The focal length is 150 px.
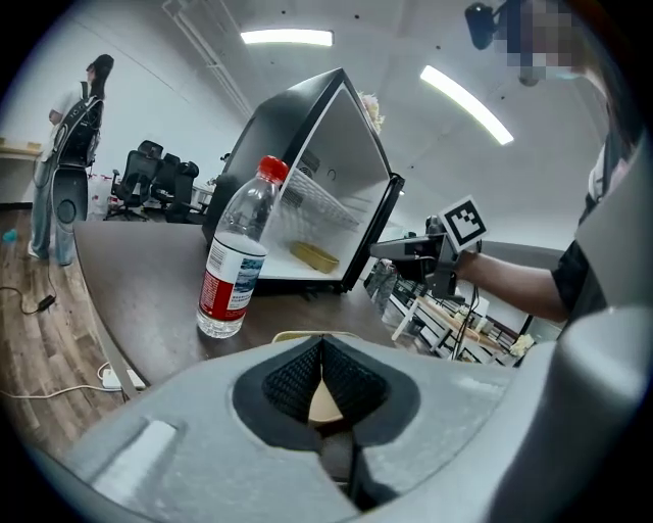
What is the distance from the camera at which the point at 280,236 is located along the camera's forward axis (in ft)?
1.737

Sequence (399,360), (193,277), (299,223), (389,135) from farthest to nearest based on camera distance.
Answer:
(389,135) → (299,223) → (193,277) → (399,360)

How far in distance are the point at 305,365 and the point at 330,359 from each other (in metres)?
0.018

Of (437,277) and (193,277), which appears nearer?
(437,277)

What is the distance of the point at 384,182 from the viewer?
0.512m

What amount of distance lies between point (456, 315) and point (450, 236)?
2.084 m

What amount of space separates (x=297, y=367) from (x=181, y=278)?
0.915ft

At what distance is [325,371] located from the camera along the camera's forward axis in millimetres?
95

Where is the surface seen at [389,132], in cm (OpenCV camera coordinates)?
(151.9, -293.0, 281.6)

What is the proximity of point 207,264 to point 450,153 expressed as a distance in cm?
421.6

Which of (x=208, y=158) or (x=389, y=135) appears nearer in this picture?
(x=208, y=158)

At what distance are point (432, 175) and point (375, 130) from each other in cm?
423.5

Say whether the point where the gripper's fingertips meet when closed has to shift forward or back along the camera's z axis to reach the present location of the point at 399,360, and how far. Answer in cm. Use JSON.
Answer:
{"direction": "back", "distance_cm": 4.2}

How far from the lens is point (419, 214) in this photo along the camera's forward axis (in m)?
3.932

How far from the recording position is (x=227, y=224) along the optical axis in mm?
137

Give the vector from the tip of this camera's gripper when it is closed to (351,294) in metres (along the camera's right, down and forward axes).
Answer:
(0.108, 0.096, 0.514)

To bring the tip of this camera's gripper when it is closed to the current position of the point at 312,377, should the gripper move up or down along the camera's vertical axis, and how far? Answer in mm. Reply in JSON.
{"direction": "down", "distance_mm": 27}

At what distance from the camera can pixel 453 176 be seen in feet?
9.108

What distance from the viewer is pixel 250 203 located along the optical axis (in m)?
0.139

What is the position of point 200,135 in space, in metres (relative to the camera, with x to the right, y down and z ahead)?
(-2.459, -2.467, 2.072)

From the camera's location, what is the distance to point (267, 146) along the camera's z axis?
9.76 inches

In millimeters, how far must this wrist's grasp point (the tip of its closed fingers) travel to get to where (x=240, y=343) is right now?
151

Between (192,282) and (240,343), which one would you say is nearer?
(240,343)

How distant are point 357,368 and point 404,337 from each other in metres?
2.927

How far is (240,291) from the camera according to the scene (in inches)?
6.19

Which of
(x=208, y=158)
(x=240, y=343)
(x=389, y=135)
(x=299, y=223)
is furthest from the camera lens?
(x=389, y=135)

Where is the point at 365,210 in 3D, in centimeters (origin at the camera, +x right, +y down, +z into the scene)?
(15.5, -17.6, 54.2)
